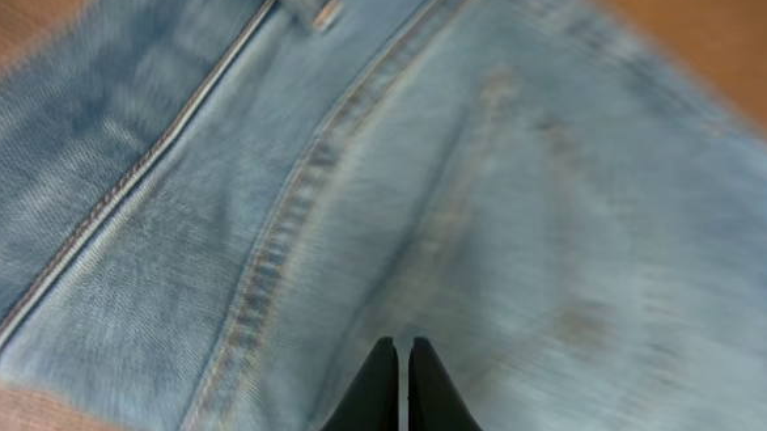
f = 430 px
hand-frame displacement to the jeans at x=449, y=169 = 1.7 cm to the right / 1.0 cm up / 9.2 cm forward.
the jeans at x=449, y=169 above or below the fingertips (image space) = Above.
